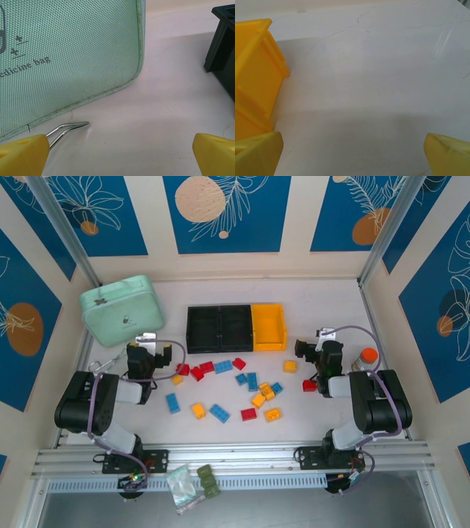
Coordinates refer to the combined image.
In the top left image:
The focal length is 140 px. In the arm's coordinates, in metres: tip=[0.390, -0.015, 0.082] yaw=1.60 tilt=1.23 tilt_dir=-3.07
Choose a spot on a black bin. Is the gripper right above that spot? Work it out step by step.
Black bin: at (220, 47)
Spot straight below the gripper: (128, 171)
Offset right in the image ≈ 0.122 m
Offset up in the image ≈ 0.115 m
Image right, in the arm's axes = (cos(yaw), sin(yaw)) = (cos(1.60), sin(1.60)) = (-0.029, 1.000)
Image up, in the arm's axes = (-sin(yaw), cos(yaw)) = (-1.000, -0.029)
Move = offset right × image right + offset up × image up = 0.122 × (-0.029, 1.000) + 0.115 × (-1.000, -0.029) = (-0.119, 0.119) m
New position = tip + move = (0.390, -0.015) + (-0.119, 0.119) = (0.271, 0.104) m
Length of the move = √((-0.119)² + 0.119²) = 0.168 m
Lined up (within 0.02 m)? 0.168 ≥ 0.02, so no
